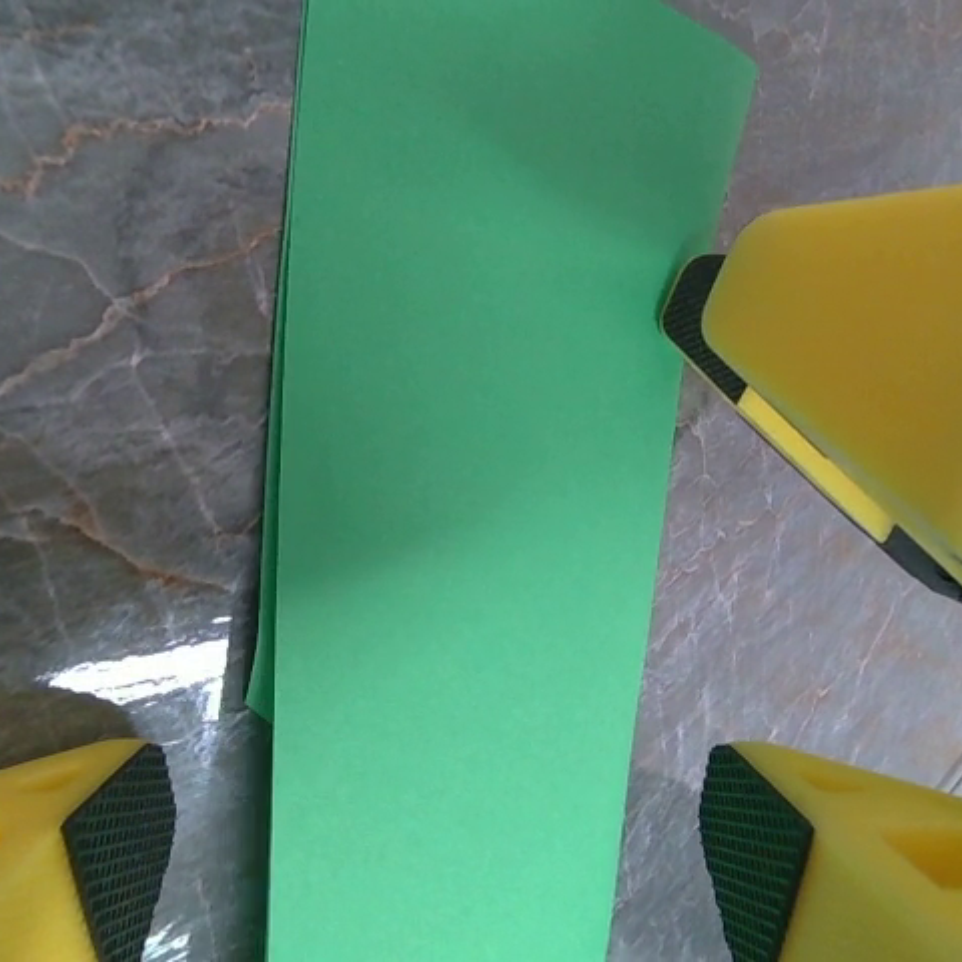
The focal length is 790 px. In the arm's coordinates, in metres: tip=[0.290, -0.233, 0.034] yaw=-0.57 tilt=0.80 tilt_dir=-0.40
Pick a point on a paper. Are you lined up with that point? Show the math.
Paper: at (475, 504)
Spot straight below the gripper: (316, 697)
Offset right in the picture ≈ 0.031 m
Offset up in the picture ≈ 0.020 m
Picture right, in the arm's axes = (cos(yaw), sin(yaw)) = (cos(-0.57), sin(-0.57)) = (0.842, -0.540)
Picture up, in the arm's axes = (-sin(yaw), cos(yaw)) = (0.540, 0.842)
Move = offset right × picture right + offset up × picture up = 0.031 × (0.842, -0.540) + 0.020 × (0.540, 0.842) = (0.037, 0.000) m
Goal = tip + move = (0.290, -0.233) + (0.037, 0.000) = (0.327, -0.233) m
Distance to move = √(0.037² + 0.000²) = 0.037 m
Lined up (within 0.02 m)? 0.037 ≥ 0.02, so no
